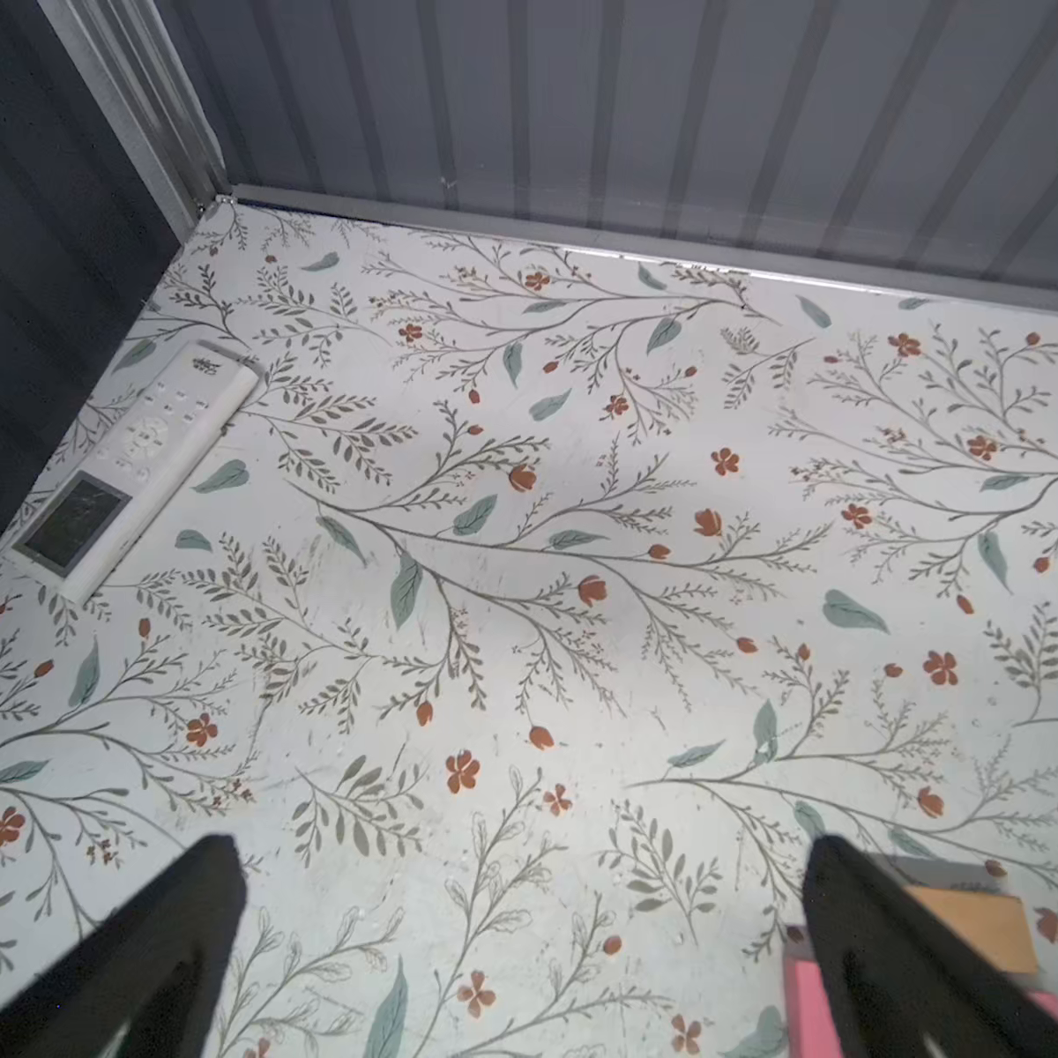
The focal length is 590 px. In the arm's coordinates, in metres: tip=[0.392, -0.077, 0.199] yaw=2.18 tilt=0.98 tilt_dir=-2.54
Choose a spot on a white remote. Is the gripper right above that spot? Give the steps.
White remote: pixel (105, 504)
Where the gripper would land: (519, 874)
Offset right in the picture ≈ -0.223 m
Offset up in the picture ≈ 0.165 m
Picture right, in the arm's axes = (cos(yaw), sin(yaw)) = (cos(2.18), sin(2.18)) = (-0.572, 0.820)
Picture up, in the arm's axes = (-sin(yaw), cos(yaw)) = (-0.820, -0.572)
Move = offset right × picture right + offset up × picture up = -0.223 × (-0.572, 0.820) + 0.165 × (-0.820, -0.572) = (-0.008, -0.277) m
Goal = tip + move = (0.392, -0.077) + (-0.008, -0.277) = (0.384, -0.354) m
Length of the move = √((-0.008)² + (-0.277)²) = 0.277 m
Lined up (within 0.02 m)? 0.277 ≥ 0.02, so no
